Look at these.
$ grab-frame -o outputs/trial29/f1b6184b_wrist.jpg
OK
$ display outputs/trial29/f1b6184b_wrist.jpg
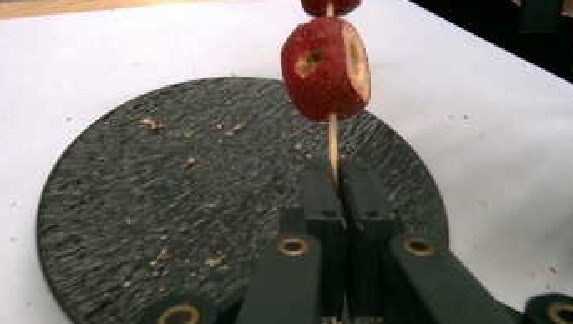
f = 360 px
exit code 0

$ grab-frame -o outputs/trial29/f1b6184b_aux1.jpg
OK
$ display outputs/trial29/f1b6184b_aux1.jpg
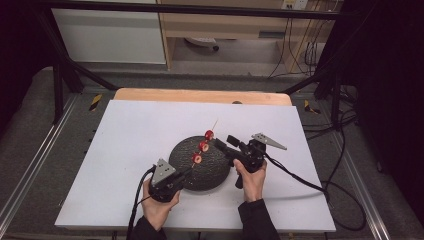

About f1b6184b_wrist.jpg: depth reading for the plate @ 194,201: 19.9cm.
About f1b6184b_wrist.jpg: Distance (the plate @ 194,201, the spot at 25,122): 13.7cm.
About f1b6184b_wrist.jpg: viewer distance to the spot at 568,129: 32.4cm.
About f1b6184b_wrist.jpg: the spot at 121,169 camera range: 20.1cm.
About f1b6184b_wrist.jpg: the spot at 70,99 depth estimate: 26.6cm.
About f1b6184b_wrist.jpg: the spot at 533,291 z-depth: 19.3cm.
